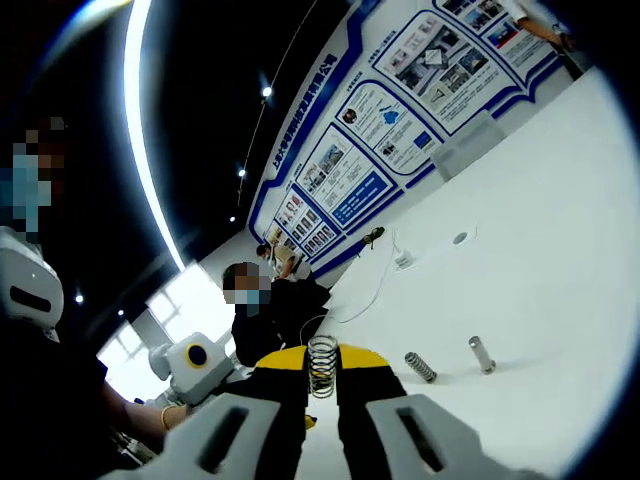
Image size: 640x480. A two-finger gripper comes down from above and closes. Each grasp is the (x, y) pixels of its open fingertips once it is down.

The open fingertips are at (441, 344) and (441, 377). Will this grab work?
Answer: No

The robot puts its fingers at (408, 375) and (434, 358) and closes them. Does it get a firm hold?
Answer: Yes

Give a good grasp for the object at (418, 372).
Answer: [[407, 389], [433, 348]]

